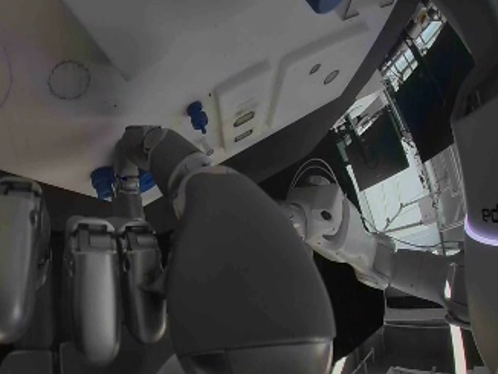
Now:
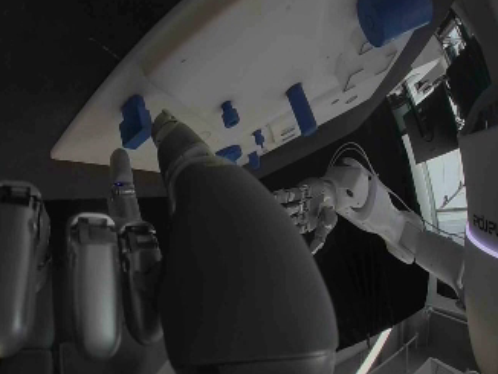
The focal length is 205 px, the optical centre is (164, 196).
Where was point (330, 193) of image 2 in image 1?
[300, 219]
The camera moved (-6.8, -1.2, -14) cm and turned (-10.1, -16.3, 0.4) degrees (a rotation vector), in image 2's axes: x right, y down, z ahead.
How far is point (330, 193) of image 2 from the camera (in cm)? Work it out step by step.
Match in image 1: (300, 219)
Lens distortion: too large to triangulate
Depth ≈ 34.4 cm
